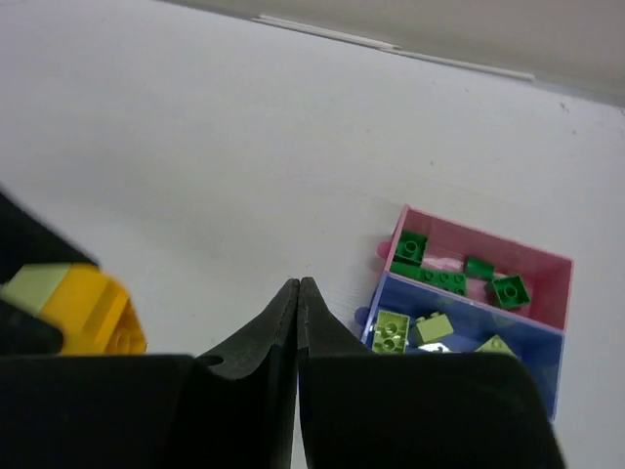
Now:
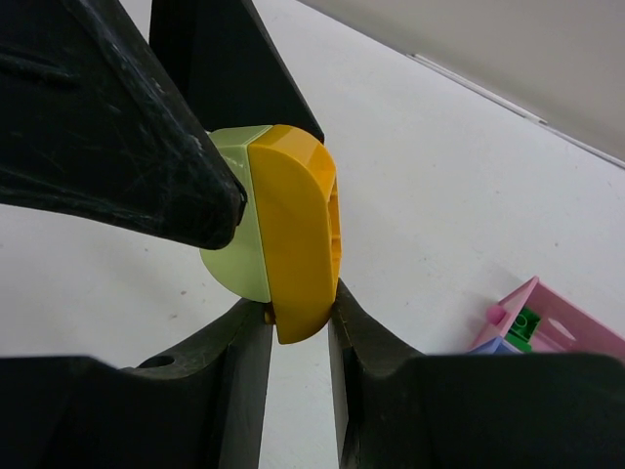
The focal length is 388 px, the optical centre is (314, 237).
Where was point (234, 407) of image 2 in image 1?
on the gripper
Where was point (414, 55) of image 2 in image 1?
[258, 16]
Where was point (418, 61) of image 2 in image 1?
[262, 21]
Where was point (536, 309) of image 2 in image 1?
[423, 231]
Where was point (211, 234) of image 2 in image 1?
moved
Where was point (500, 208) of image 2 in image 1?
[374, 146]
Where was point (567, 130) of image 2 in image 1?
[420, 49]
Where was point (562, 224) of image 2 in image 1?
[433, 142]
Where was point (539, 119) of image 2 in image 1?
[392, 46]
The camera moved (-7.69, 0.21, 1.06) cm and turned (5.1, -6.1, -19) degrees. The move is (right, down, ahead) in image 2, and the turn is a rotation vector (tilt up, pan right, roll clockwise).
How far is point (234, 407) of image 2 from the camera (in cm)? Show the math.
Match in image 1: it moves with the camera, so can't triangulate
Estimated depth ≈ 7.9 cm
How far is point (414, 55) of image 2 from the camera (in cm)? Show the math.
Match in image 1: (258, 16)
Lens distortion: small
With the camera's turn undone = (258, 16) rotated by (-5.1, 6.1, 19) degrees = (366, 60)
Parallax in x = 366 − 414 = -48 px
Pixels from centre = 366 − 314 = 52 px
Depth = (focal length × move right − pixels from centre × move ahead) / parallax = (388 × (-7.69) − 52 × 1.06) / (-48) = (-2983.72 − 55.12) / (-48) = -3038.84 / (-48) = 63.3 cm
